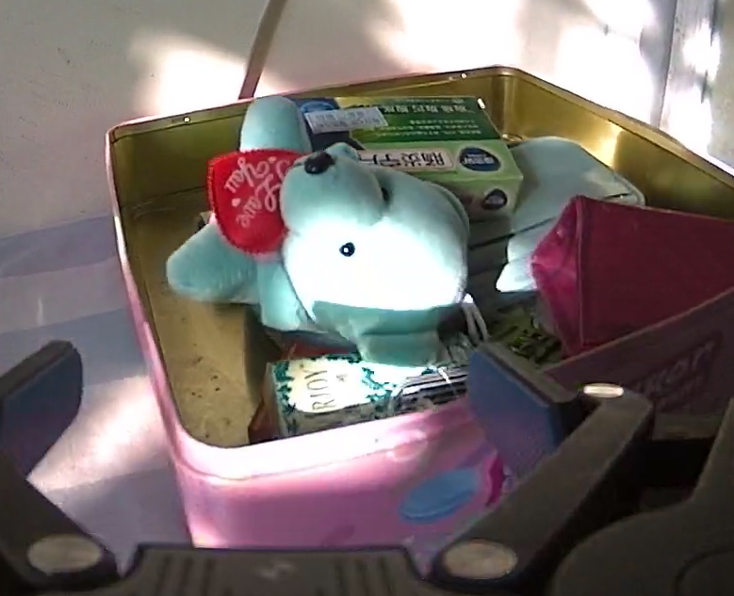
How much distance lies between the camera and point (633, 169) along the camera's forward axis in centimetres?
42.9

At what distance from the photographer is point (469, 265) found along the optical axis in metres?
0.331

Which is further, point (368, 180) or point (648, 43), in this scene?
point (648, 43)

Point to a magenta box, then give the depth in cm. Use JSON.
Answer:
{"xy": [647, 276], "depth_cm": 28.6}

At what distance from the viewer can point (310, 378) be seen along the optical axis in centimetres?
25.6

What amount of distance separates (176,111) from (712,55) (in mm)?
496

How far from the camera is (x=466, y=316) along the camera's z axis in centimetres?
28.0

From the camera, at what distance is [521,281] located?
32.9cm

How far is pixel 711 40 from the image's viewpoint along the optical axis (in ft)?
1.908

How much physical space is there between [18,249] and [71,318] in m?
0.102

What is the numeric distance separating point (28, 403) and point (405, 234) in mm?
170

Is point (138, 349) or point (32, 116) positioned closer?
point (138, 349)

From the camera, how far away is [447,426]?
217 millimetres

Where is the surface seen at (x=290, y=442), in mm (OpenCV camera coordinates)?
(-21, 42, 200)

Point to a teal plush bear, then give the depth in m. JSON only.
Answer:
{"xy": [365, 258], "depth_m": 0.255}

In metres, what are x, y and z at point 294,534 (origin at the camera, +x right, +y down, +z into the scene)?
(-0.022, 0.078, 0.220)

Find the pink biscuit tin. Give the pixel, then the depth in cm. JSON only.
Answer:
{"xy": [336, 477], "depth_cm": 21.0}

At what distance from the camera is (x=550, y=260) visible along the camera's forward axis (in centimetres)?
30.5

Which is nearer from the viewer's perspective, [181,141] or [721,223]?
[721,223]
